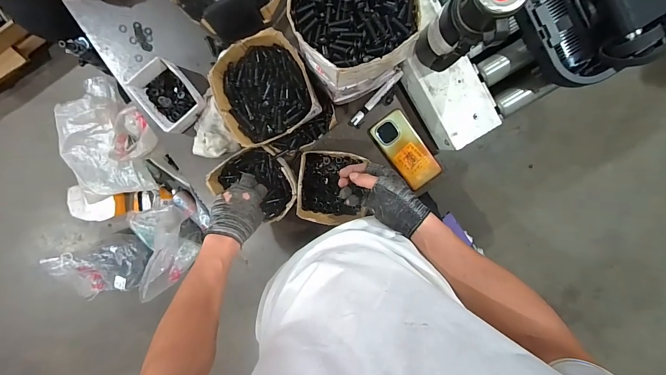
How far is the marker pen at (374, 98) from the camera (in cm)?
64.8
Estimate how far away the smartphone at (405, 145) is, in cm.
66.6
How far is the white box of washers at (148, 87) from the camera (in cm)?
62.7
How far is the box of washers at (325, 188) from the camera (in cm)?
64.7
